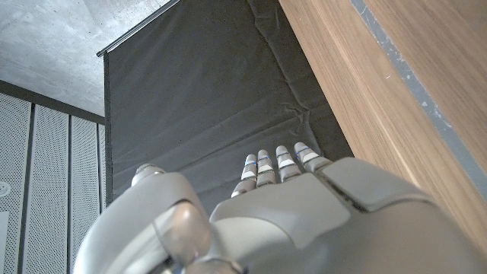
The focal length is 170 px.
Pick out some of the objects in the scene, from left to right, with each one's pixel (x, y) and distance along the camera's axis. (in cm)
- black fabric backdrop: [205, 86], 64.9 cm
- brown wooden panel: [383, 123], 30.1 cm

